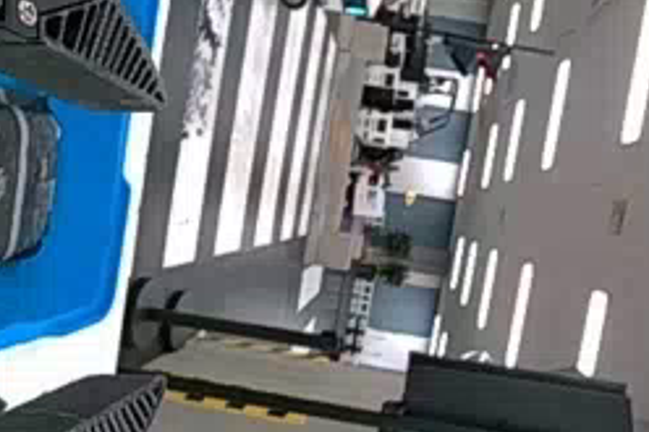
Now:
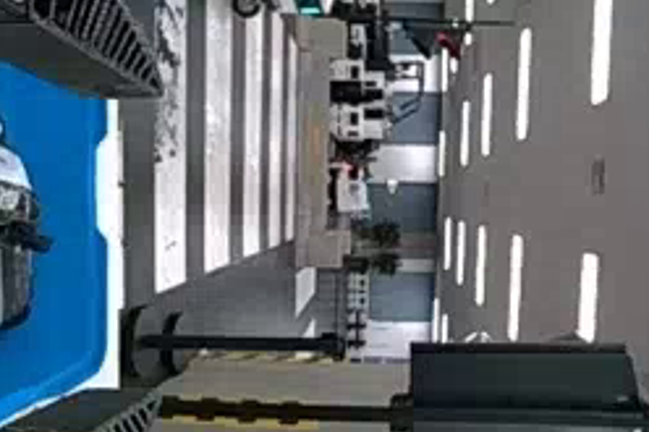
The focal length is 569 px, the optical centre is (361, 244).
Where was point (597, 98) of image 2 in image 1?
[629, 137]
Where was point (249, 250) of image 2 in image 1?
[261, 240]
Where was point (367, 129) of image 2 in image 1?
[393, 138]
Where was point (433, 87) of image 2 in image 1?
[464, 106]
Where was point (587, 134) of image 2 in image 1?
[614, 173]
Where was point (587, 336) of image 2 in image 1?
[586, 372]
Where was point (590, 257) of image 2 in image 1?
[599, 296]
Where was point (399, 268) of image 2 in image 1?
[405, 280]
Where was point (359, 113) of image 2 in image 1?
[388, 121]
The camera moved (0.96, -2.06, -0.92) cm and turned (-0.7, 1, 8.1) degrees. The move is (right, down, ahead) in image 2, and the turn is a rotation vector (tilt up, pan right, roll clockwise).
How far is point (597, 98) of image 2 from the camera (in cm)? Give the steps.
Same point in image 1: (629, 137)
Lens distortion: small
Without the rotation = (629, 137) rotated by (0.7, -1, -8.1) degrees = (600, 95)
Disparity in x = 600 − 597 = 3 px, too small to triangulate
Estimated depth ≈ 438.9 cm
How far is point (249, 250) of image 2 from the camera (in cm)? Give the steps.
Same point in image 1: (261, 240)
Lens distortion: small
Without the rotation = (261, 240) rotated by (0.7, -1, -8.1) degrees = (251, 248)
Disparity in x = 251 − 249 = 2 px, too small to triangulate
Estimated depth ≈ 454.5 cm
